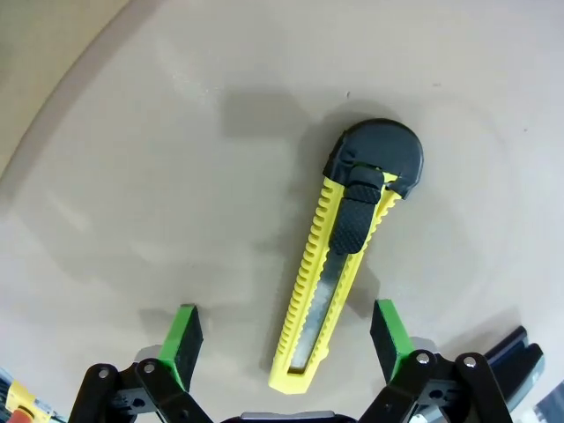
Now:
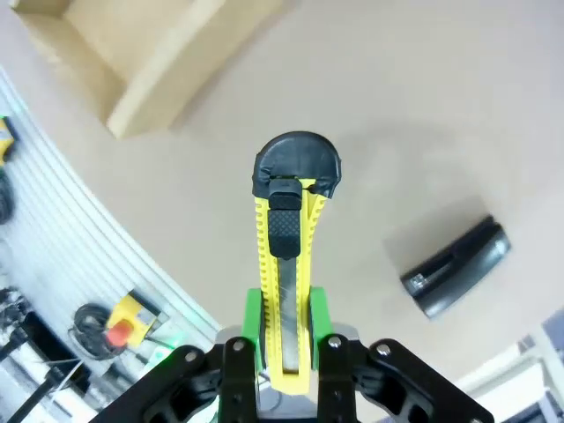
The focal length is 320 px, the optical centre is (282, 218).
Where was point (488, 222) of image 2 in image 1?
[517, 337]
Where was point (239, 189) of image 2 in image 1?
[120, 324]
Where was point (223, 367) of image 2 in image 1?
on the gripper
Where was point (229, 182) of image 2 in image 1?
[101, 312]
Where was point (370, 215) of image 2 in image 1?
[359, 359]
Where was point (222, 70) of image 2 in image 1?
[66, 86]
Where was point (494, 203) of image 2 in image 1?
[530, 312]
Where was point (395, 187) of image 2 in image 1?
[407, 318]
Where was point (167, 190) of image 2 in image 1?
[11, 307]
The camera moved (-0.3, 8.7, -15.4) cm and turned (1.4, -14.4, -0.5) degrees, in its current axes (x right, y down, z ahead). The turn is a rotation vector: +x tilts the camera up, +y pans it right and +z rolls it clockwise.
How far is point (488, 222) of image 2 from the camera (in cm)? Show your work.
Match in image 1: (517, 337)
Lens distortion: too large to triangulate
Depth ≈ 27.9 cm
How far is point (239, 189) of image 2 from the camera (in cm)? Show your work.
Match in image 1: (120, 324)
Lens distortion: too large to triangulate
Depth ≈ 31.6 cm
